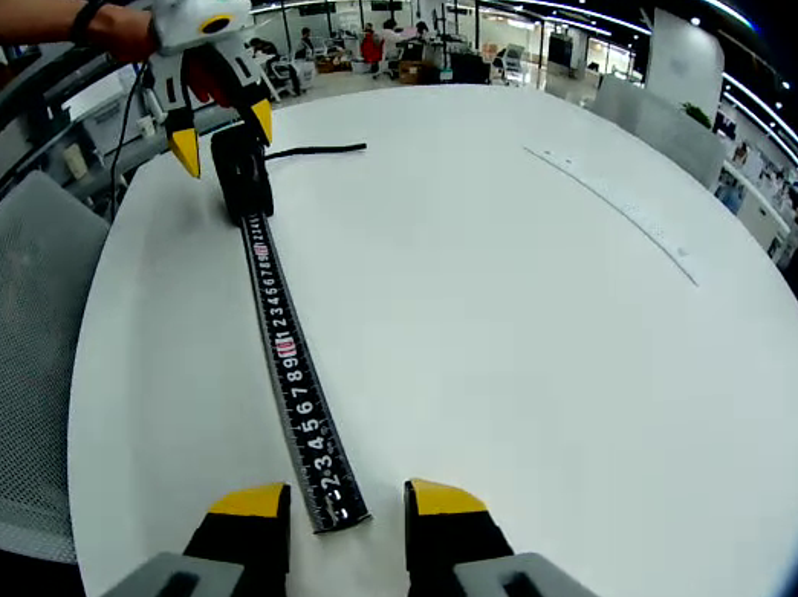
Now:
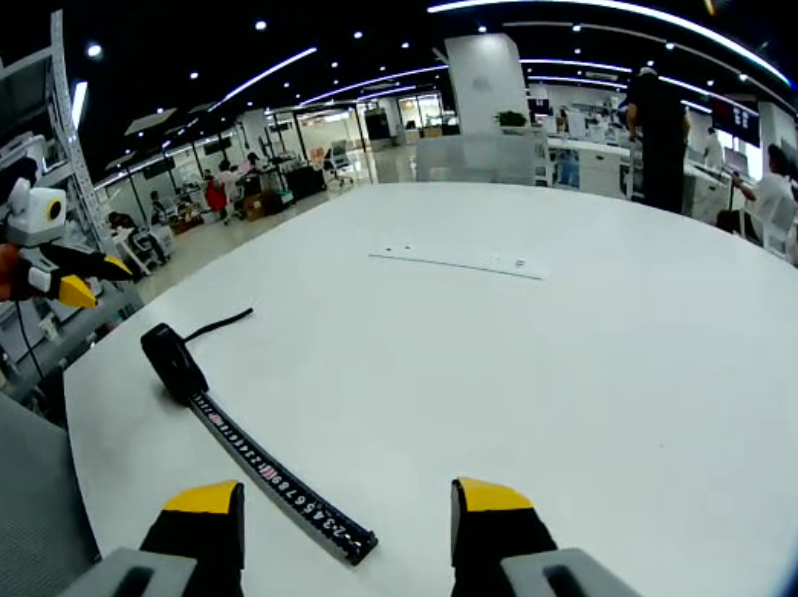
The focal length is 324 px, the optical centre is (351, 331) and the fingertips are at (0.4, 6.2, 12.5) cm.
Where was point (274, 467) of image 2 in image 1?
[296, 344]
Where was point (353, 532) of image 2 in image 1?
[346, 494]
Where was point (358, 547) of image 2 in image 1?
[340, 517]
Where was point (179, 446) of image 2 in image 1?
[212, 269]
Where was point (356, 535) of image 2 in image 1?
[348, 499]
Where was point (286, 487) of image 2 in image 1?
[297, 380]
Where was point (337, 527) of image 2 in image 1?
[330, 477]
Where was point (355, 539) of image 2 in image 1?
[343, 505]
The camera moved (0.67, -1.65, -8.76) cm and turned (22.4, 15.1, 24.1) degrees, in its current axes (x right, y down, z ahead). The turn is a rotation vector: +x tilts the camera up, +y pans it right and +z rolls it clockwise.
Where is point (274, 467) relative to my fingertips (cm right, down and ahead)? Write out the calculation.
In image 1: (296, 344)
Lens distortion: too large to triangulate
Estimated depth ≈ 23.6 cm
Right of the camera ≈ -6.1 cm
Down from the camera ≈ 10.9 cm
Offset = (right, down, depth) − fingertips = (-6.1, 10.9, 23.6) − (0.4, 6.2, 12.5) = (-6.5, 4.7, 11.1) cm
Between the fingers? no
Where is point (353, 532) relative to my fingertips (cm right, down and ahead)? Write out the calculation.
In image 1: (346, 494)
Lens distortion: too large to triangulate
Estimated depth ≈ 17.9 cm
Right of the camera ≈ 0.2 cm
Down from the camera ≈ 13.0 cm
Offset = (right, down, depth) − fingertips = (0.2, 13.0, 17.9) − (0.4, 6.2, 12.5) = (-0.2, 6.8, 5.4) cm
Between the fingers? no
